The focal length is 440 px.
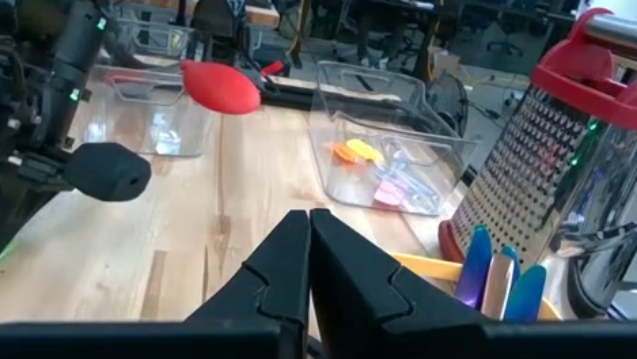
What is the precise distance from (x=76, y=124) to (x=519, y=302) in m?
0.460

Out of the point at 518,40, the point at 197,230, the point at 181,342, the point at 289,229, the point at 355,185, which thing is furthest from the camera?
the point at 518,40

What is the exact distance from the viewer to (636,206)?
0.351 m

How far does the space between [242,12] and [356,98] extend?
0.236 meters

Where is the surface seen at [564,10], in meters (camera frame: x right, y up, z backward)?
(1.859, 1.289, -3.478)

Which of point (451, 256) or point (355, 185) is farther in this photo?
point (355, 185)

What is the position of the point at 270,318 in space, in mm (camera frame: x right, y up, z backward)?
(-6, -18, -59)

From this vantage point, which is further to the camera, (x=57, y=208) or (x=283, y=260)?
(x=57, y=208)

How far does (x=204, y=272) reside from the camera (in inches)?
14.41

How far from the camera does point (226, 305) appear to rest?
2.45 inches

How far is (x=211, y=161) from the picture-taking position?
53.8cm

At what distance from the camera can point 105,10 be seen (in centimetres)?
33.1

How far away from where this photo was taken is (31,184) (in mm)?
302

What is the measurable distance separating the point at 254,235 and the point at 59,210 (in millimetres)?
183

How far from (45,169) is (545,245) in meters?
0.382

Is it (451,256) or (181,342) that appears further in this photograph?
(451,256)

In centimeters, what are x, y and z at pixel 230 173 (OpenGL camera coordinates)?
(-10.6, 0.8, -52.2)

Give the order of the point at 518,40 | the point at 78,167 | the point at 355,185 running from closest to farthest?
the point at 78,167, the point at 355,185, the point at 518,40

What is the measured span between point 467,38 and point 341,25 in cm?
100.5

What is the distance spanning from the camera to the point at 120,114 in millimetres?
479

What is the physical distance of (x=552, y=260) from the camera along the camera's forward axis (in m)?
0.375

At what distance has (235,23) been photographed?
0.680 metres

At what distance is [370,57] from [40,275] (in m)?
3.515
